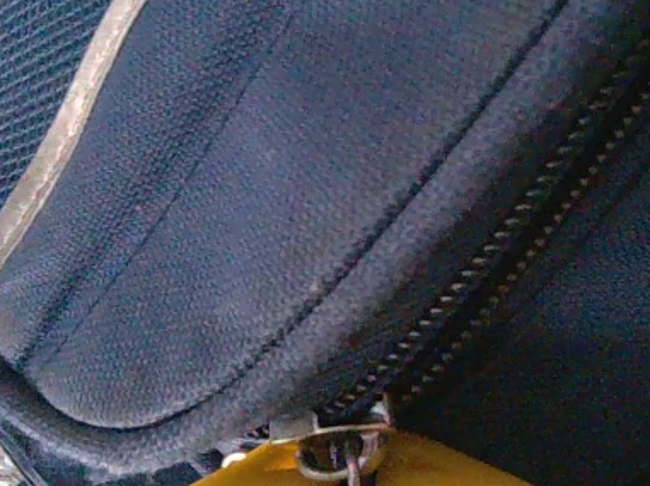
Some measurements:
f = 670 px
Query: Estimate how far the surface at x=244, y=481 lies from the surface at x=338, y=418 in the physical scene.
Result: 1.3 cm
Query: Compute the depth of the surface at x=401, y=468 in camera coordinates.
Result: 8.0 cm
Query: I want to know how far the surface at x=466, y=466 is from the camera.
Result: 7.9 cm
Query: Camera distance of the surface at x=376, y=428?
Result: 8.3 cm
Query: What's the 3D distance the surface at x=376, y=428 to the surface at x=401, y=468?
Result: 0.6 cm
